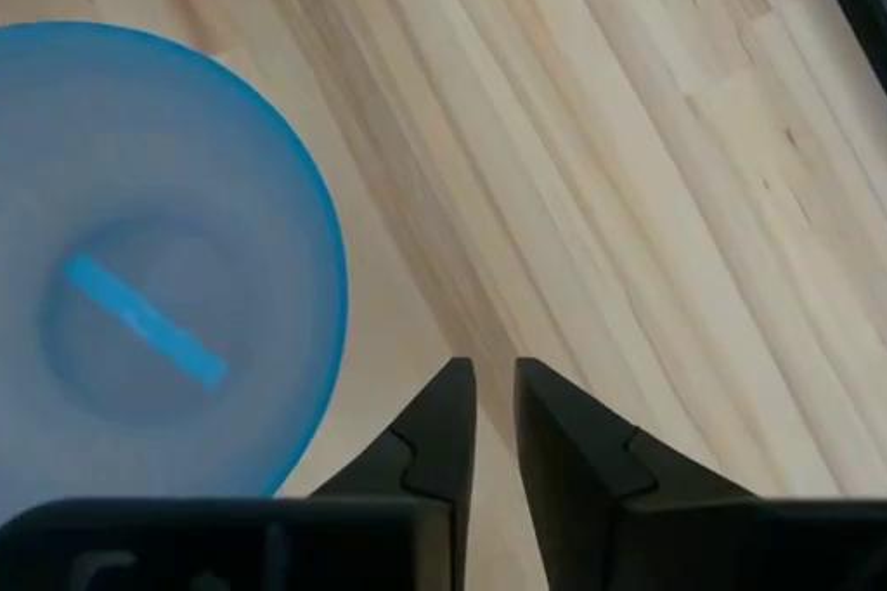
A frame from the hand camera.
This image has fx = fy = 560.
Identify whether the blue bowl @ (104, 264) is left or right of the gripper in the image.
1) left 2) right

1

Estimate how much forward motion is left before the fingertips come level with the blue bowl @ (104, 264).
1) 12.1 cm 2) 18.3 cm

1

